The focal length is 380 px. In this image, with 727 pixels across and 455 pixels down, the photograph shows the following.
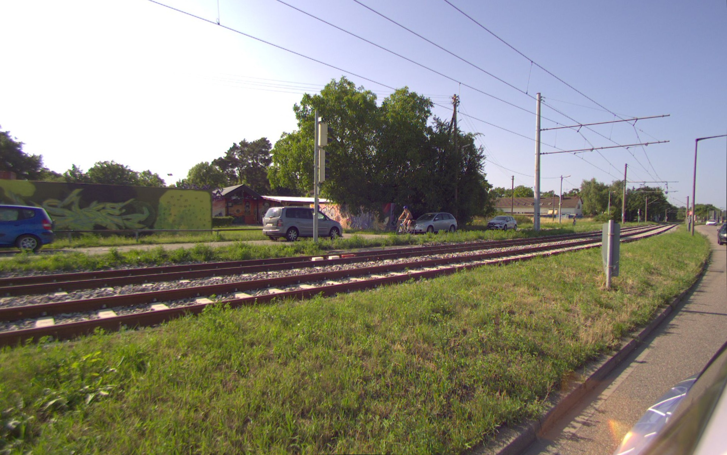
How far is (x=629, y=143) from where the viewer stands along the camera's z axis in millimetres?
24014

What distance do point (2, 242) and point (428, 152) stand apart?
91.3 feet

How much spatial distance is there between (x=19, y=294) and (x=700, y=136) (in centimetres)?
4575

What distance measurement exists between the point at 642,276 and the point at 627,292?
1.60 m

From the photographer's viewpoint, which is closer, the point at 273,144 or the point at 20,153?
the point at 273,144

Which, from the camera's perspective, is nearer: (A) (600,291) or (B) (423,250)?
(A) (600,291)

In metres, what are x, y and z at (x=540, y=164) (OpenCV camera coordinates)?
(13.37, -4.13, 27.66)

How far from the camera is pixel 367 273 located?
8637 mm

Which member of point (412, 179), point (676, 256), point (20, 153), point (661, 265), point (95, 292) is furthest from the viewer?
point (20, 153)

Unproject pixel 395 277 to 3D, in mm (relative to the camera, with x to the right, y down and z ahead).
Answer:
(707, 994, 7133)

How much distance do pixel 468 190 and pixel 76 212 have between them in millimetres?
28913

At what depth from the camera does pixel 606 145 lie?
2486 cm

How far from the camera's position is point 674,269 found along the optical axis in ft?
34.8

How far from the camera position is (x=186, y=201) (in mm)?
24355

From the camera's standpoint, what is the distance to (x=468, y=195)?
34.8 m

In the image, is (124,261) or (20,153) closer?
(124,261)

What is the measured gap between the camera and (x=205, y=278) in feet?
25.6

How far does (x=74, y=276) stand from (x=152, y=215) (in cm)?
1698

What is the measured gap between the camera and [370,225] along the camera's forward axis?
1362 inches

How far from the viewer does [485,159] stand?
35.4m

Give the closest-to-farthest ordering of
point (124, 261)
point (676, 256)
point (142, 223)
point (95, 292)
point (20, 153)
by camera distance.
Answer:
point (95, 292)
point (124, 261)
point (676, 256)
point (142, 223)
point (20, 153)

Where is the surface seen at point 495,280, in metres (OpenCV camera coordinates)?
(2.28, 0.91, 6.25)

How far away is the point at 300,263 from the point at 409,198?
26137 millimetres
